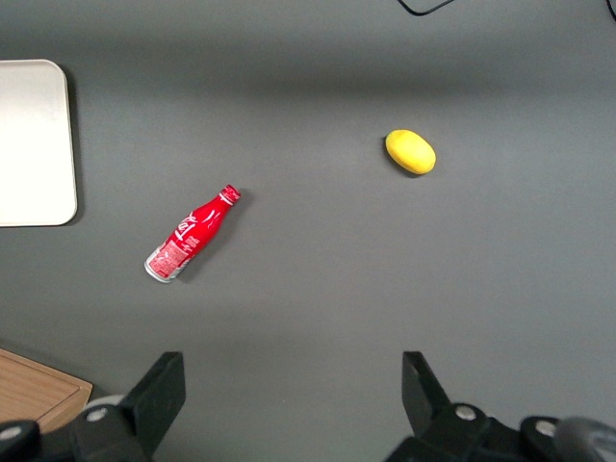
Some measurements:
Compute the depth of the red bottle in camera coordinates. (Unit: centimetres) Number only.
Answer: 54.3
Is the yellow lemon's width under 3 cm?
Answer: nope
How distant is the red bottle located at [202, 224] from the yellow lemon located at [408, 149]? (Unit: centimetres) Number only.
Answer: 31.0
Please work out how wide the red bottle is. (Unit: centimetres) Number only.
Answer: 4.8
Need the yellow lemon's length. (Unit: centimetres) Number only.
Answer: 7.7
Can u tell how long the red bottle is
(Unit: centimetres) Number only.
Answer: 17.9
